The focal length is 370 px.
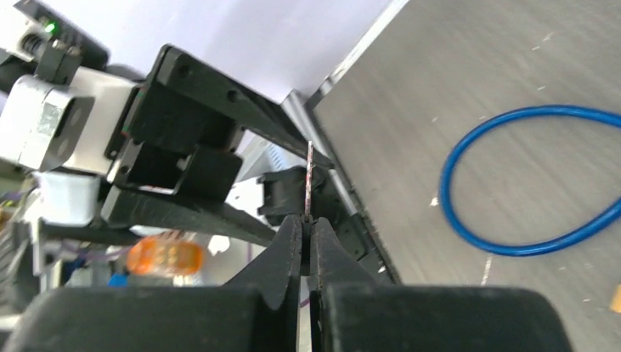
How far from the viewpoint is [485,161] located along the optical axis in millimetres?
463

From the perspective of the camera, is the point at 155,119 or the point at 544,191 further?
the point at 544,191

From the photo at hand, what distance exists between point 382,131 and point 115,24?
466 mm

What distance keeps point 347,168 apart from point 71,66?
489mm

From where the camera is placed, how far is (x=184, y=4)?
23.85 inches

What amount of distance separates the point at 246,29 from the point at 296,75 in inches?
5.88

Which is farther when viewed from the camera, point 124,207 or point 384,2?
point 384,2

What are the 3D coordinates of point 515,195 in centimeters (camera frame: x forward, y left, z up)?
(42.8, -24.1, -2.3)

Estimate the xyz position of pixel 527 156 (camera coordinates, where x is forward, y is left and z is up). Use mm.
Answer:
(428, -256, 24)

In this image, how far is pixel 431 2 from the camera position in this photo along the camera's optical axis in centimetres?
58.8

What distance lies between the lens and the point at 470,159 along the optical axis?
479 millimetres

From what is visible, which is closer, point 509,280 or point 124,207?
point 124,207

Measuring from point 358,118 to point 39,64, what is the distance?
0.52m

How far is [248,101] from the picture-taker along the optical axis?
0.748ft

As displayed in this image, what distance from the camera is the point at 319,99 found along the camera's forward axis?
751 mm

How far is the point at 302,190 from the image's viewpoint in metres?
0.53

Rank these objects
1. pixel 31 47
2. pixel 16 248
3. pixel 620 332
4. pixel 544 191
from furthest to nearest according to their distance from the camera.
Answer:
pixel 16 248
pixel 544 191
pixel 620 332
pixel 31 47

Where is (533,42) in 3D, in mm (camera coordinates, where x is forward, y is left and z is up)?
(454, -280, 167)

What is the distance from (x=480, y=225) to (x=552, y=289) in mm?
101

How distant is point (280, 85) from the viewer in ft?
2.59

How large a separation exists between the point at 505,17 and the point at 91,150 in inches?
20.35

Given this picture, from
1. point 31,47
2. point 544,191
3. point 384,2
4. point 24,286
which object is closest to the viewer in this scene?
point 31,47

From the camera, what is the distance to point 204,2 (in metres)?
0.61
